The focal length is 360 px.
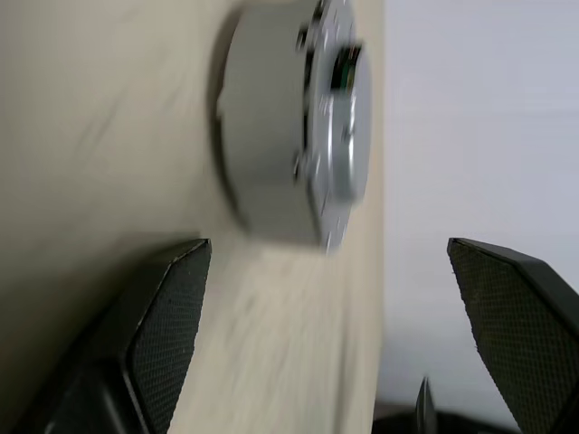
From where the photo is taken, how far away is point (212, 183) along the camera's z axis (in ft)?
0.372

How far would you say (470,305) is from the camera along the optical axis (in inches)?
3.60

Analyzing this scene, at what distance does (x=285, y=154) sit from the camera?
10.2cm

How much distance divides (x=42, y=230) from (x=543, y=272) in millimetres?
98

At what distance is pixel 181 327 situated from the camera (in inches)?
3.11

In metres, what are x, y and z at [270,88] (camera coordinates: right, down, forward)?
(-0.005, -0.037, 0.099)

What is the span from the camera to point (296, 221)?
118 millimetres

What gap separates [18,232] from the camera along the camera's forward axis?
0.062 metres

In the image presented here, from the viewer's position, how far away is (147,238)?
0.087 m

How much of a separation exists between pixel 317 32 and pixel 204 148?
0.153ft

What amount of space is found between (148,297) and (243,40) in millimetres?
80

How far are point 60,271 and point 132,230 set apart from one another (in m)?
0.019

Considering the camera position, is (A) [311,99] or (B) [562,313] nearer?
(B) [562,313]

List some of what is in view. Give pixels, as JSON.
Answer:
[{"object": "lid", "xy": [344, 118]}]

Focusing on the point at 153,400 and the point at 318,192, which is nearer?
the point at 153,400

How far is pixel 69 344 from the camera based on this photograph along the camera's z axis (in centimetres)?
6.9

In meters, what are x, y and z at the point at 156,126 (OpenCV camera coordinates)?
(-0.033, -0.024, 0.088)
